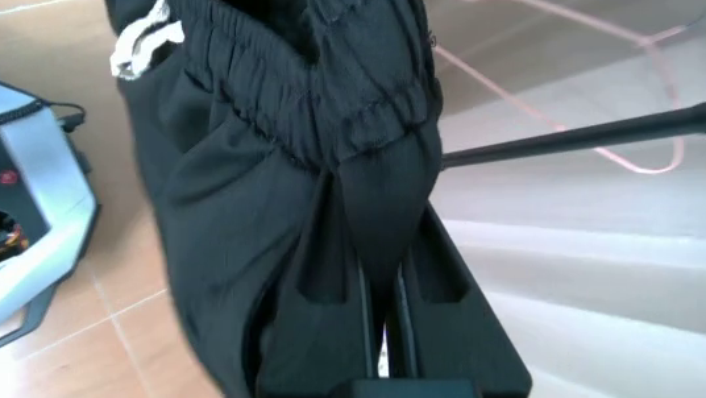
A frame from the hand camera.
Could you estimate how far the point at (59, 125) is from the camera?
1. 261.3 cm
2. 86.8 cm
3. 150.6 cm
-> 2
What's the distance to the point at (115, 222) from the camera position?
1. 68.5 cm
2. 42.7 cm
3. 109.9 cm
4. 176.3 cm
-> 3
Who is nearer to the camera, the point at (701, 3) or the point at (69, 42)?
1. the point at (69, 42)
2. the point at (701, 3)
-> 2
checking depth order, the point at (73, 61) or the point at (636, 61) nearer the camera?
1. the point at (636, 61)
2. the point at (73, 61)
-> 1
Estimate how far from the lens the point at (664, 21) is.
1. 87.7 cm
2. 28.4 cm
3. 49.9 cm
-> 3
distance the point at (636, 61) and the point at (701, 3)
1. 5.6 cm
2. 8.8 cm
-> 2
